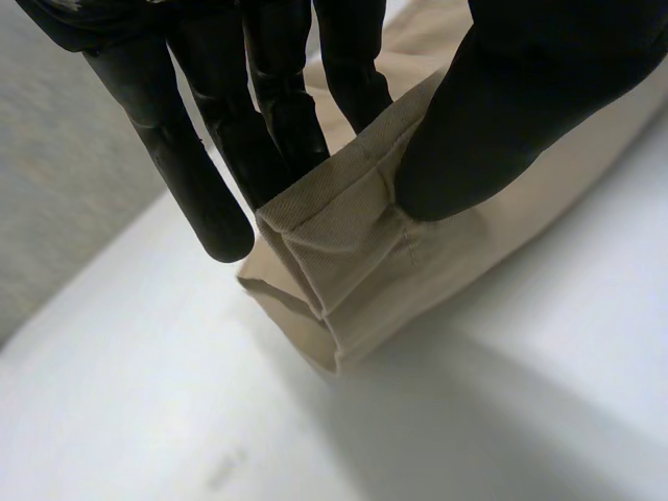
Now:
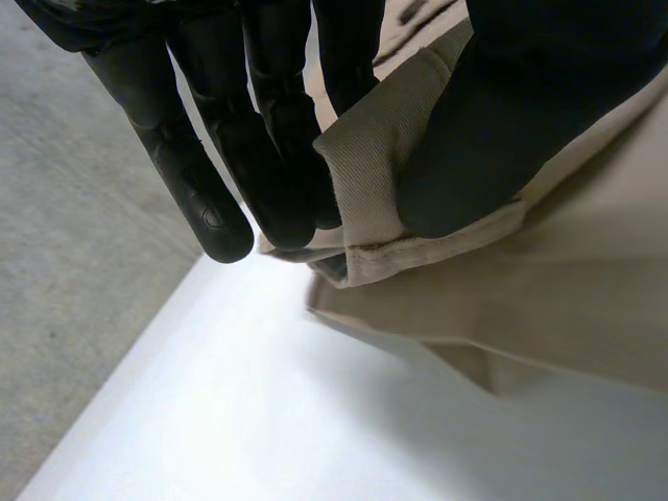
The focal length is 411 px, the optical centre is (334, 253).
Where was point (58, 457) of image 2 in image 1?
[112, 253]
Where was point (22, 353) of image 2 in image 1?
[88, 159]
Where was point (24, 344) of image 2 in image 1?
[90, 152]
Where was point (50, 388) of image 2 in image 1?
[107, 197]
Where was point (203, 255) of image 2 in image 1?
hidden
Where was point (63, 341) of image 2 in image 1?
[122, 158]
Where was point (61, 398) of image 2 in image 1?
[114, 207]
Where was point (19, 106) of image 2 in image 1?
out of view
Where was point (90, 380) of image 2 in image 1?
[140, 199]
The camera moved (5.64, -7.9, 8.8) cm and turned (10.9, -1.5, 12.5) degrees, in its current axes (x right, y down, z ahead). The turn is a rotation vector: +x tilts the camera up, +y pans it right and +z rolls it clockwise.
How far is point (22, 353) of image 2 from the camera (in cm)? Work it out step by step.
Same point in image 1: (88, 159)
Lens distortion: small
Corrected for the turn = (88, 159) rotated by (-10.9, 1.5, -12.5) degrees = (100, 291)
Parallax in x = 100 - 22 = 78 px
Pixels from centre = 100 - 334 = -234 px
Depth = (focal length * move right - pixels from centre * move ahead) / parallax = (411 * 5.64 - (-234) * 8.8) / 78 = (2318.04 - (-2059.2)) / 78 = 4377.24 / 78 = 56.1 cm
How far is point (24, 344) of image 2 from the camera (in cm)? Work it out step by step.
Same point in image 1: (90, 152)
Lens distortion: small
Corrected for the turn = (90, 152) rotated by (-10.9, 1.5, -12.5) degrees = (101, 284)
Parallax in x = 101 - 24 = 77 px
Pixels from centre = 101 - 334 = -233 px
Depth = (focal length * move right - pixels from centre * move ahead) / parallax = (411 * 5.64 - (-233) * 8.8) / 77 = (2318.04 - (-2050.4)) / 77 = 4368.44 / 77 = 56.7 cm
